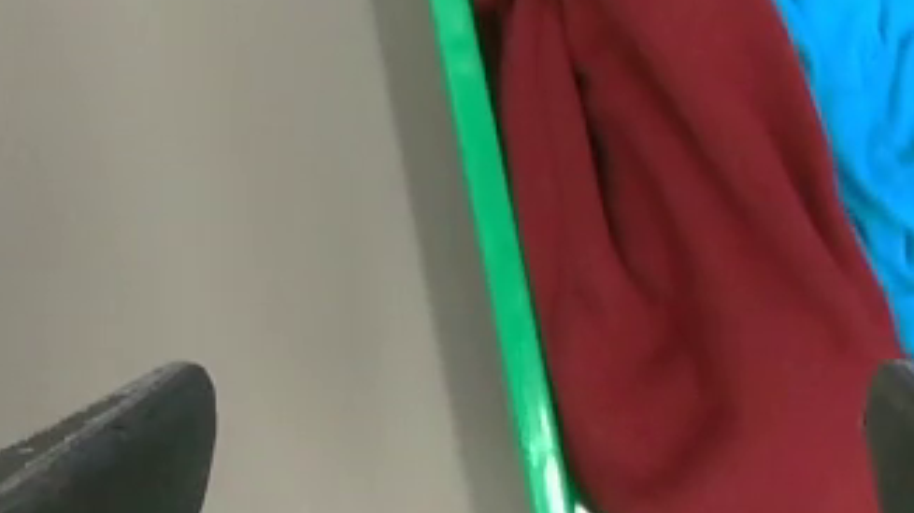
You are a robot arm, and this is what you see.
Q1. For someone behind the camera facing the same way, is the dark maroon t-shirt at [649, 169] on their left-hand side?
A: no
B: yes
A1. A

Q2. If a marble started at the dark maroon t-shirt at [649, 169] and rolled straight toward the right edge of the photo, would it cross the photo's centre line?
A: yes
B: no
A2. B

